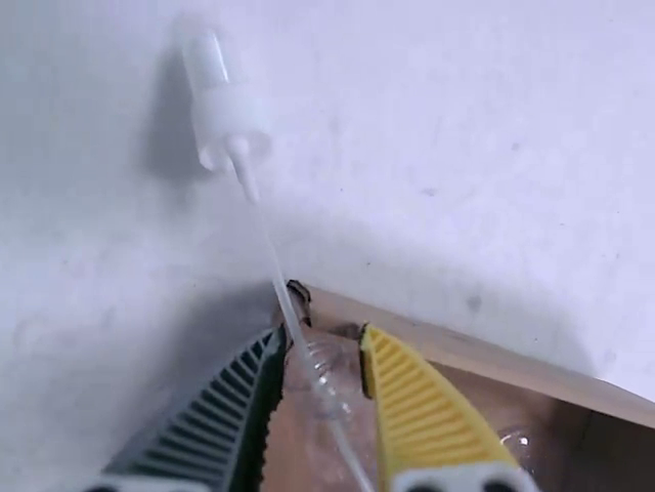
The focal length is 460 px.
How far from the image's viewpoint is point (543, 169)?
208mm

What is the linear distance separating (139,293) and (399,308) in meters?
0.105

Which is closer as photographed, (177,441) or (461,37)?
(177,441)

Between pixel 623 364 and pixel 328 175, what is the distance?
172 millimetres

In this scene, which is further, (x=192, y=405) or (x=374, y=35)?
(x=374, y=35)

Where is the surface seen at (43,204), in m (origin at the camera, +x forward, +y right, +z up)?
(0.167, -0.102, 0.015)

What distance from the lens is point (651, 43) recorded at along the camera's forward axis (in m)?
0.214

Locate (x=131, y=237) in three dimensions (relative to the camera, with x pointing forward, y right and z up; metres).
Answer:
(0.174, -0.074, 0.004)

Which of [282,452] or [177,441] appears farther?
[282,452]

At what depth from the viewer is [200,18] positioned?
0.173 m

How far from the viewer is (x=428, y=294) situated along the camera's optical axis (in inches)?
7.91

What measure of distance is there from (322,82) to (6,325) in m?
0.149

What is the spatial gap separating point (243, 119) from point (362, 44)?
5.8 cm

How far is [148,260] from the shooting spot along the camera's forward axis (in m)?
0.176

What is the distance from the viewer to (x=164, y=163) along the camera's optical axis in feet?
0.573

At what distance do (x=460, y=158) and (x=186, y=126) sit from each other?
11.3 centimetres

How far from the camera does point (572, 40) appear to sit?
0.675 ft

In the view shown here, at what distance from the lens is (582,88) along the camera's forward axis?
209mm

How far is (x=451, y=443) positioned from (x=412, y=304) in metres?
0.115

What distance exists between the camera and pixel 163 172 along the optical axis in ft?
0.573

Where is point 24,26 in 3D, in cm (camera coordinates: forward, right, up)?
(16.0, -10.6, 7.7)
